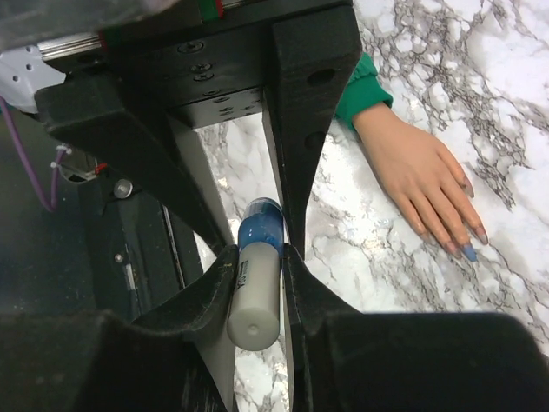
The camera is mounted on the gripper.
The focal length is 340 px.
the surface at (283, 121) z-depth: 10.6 centimeters.
the surface at (471, 35) distance to camera: 44.9 centimeters.
the surface at (255, 249) depth from viewpoint: 13.5 centimeters.
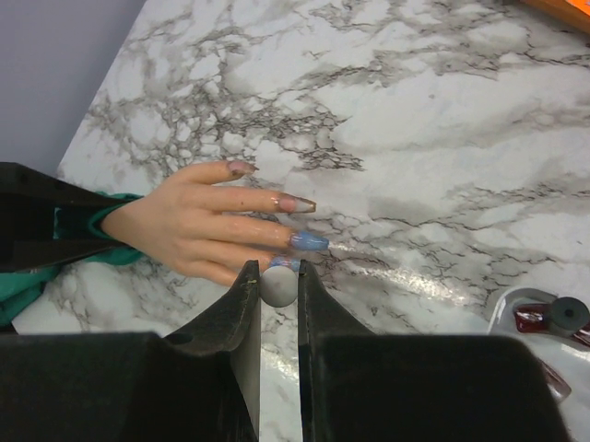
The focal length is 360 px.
the surface at (458, 34) z-depth: 30.1 centimeters.
the surface at (558, 117) distance to camera: 24.3 centimeters.
the surface at (481, 306) depth from viewpoint: 23.3 centimeters.
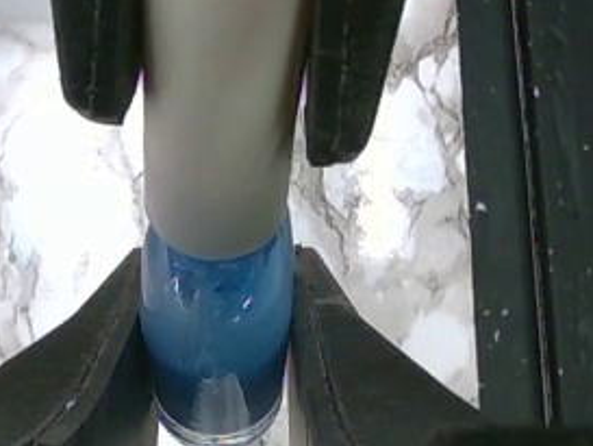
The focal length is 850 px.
the surface at (111, 159) z-depth: 39.6 centimeters.
the surface at (140, 153) distance to camera: 39.8 centimeters.
the surface at (229, 218) depth from viewpoint: 9.3 centimeters.
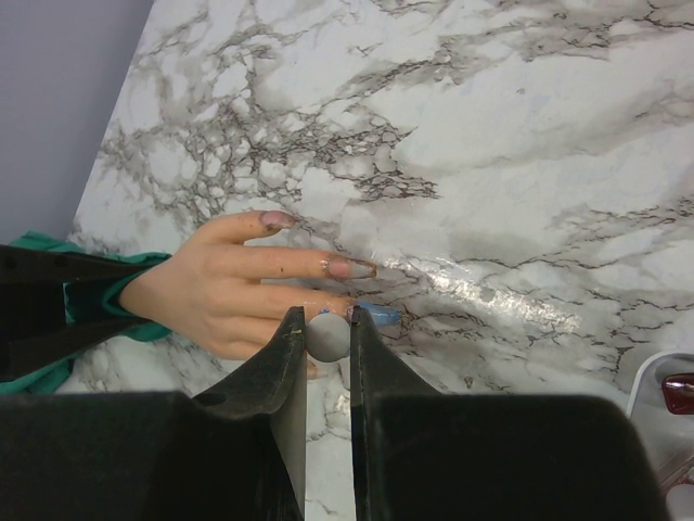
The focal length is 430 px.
the surface at (105, 129) z-depth: 64.2 centimeters.
the surface at (63, 225) distance to camera: 63.6 centimeters.
the surface at (625, 167) depth from viewpoint: 22.1 centimeters.
